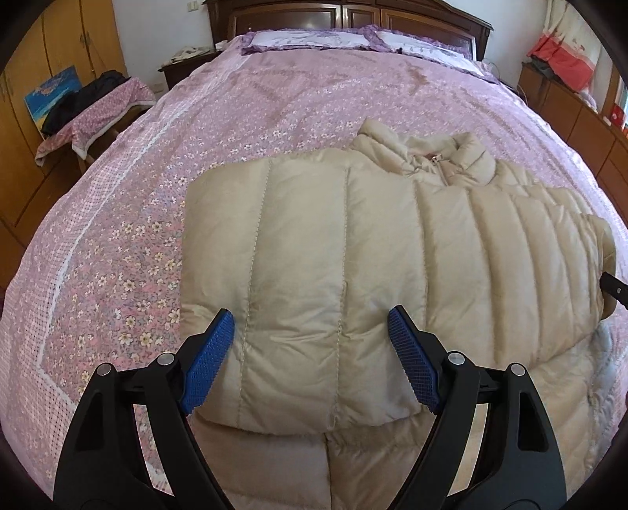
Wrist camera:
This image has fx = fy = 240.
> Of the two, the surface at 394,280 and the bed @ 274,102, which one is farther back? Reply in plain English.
The bed @ 274,102, I'd say.
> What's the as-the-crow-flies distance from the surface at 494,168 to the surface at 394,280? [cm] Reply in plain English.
The distance is about 21.4 centimetres.
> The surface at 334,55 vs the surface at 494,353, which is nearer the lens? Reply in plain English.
The surface at 494,353 is closer.
